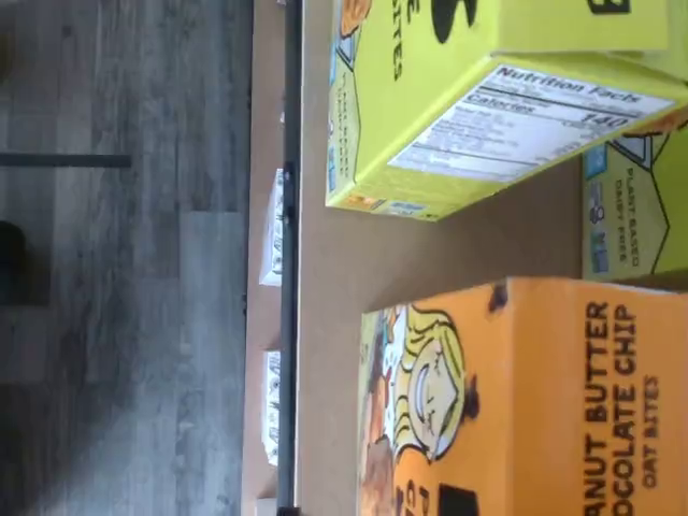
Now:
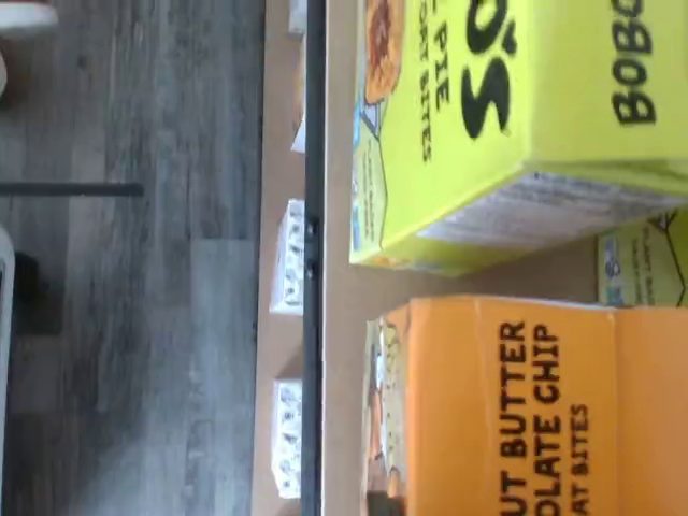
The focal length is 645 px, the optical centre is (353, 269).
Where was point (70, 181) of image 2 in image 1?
[56, 152]
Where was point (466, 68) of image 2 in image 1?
out of view
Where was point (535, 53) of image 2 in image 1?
out of view
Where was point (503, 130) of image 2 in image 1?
[471, 25]
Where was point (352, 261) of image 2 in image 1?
[327, 204]
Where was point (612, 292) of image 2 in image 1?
[596, 238]
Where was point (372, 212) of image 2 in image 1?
[346, 147]
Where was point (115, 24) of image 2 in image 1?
out of view
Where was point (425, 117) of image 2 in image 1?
[396, 34]
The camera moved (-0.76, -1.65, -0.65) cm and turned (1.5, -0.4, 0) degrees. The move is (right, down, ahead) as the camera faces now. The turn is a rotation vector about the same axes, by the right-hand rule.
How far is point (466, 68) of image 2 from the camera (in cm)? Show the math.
In image 1: out of view, so can't triangulate
Depth ≈ 16.3 cm
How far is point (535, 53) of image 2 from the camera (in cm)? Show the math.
In image 1: out of view, so can't triangulate
Depth ≈ 13.5 cm
